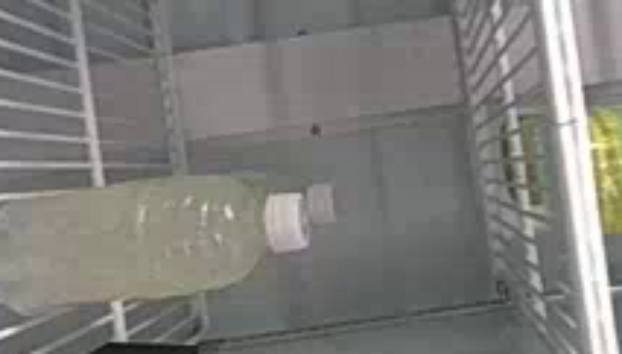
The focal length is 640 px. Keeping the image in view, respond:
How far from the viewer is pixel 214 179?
0.35 meters

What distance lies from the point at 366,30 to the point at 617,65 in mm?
240

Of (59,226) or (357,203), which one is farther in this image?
(357,203)

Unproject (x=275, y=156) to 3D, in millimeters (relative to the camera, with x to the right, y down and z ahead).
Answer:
(-31, -20, 628)

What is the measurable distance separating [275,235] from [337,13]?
1.130 feet

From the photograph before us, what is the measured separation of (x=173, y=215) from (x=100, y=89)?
0.33m

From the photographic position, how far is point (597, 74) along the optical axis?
1.833 ft

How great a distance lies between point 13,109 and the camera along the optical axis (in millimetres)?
663

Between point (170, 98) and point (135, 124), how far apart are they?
39mm

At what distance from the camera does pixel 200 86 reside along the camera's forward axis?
2.033 feet

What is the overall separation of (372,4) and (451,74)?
0.11 metres

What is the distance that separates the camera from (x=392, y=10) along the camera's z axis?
0.61 metres

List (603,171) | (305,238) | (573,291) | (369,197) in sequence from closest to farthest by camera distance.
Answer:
(573,291)
(603,171)
(305,238)
(369,197)

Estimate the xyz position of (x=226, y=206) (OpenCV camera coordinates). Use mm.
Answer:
(-41, 15, 336)

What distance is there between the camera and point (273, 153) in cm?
62.8

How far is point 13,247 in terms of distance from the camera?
1.124 ft

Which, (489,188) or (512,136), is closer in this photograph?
(512,136)

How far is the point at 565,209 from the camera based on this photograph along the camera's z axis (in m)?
0.25

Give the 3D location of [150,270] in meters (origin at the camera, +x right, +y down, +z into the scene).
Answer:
(-0.078, 0.046, 0.337)

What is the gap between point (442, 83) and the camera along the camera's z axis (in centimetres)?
58.2

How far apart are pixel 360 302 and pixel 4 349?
332 mm

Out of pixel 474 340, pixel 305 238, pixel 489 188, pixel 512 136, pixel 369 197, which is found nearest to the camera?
pixel 305 238

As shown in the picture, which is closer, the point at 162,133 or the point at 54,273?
the point at 54,273
